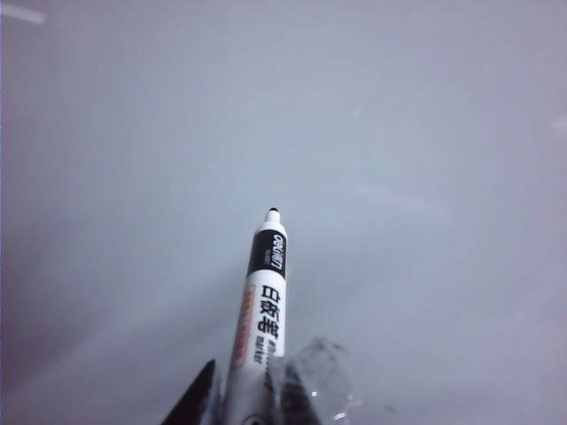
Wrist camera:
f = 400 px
> What's the range from the camera to the surface at column 283, row 86?
[A] 25 centimetres
[B] 44 centimetres
[C] 78 centimetres
[D] 137 centimetres
A
> Camera-to-surface at column 231, row 81 range?
[A] 15 centimetres
[B] 8 centimetres
[C] 26 centimetres
C
> Tell me how far into the scene the surface at column 213, row 390 sits, measured from the camera.
[A] 8 centimetres
[B] 14 centimetres
A
